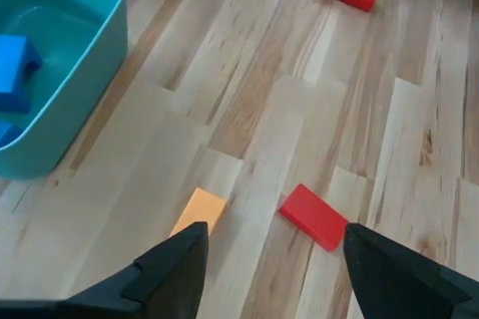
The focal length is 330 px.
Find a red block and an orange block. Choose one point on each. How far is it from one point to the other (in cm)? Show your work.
Red block: pixel (305, 209), depth: about 28.9 cm
Orange block: pixel (204, 208), depth: about 27.5 cm
Difference across the image: about 8.7 cm
Depth difference = 28.9 - 27.5 = 1.4 cm
Distance = sqrt(difference across the image^2 + depth difference^2) = sqrt(8.7^2 + 1.4^2) = 8.8 cm
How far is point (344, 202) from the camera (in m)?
0.31
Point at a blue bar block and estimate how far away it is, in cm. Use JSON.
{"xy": [13, 58], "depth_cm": 27.2}
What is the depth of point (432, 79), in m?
0.39
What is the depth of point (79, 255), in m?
0.26
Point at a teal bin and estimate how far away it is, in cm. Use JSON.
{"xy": [75, 28], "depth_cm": 32.7}
